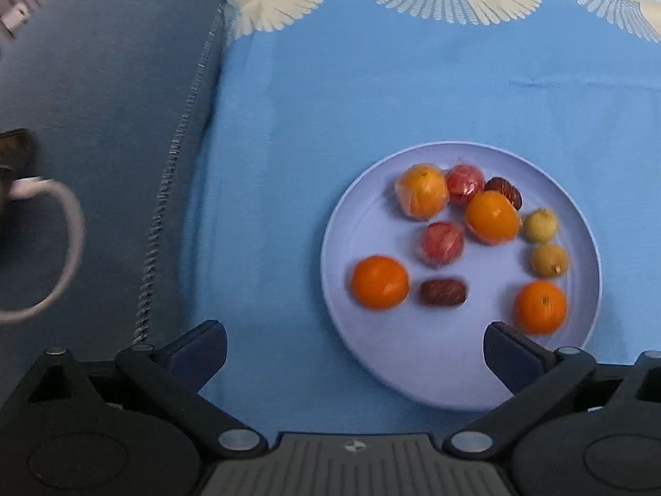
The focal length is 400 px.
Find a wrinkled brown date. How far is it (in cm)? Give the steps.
Pixel: (436, 292)
Opposite edges: (419, 292), (467, 292)
Apparent span = 467 - 419 = 48 px
Real span ≈ 3.2 cm
Depth = focal length · real span / apparent span = 400 · 3.2 / 48 = 26.7 cm
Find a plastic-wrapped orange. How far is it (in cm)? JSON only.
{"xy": [492, 217], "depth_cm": 26.4}
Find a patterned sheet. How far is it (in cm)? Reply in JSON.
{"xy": [604, 28], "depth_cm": 40.9}
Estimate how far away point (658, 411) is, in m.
0.055
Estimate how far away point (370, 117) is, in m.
0.356
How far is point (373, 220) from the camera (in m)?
0.292
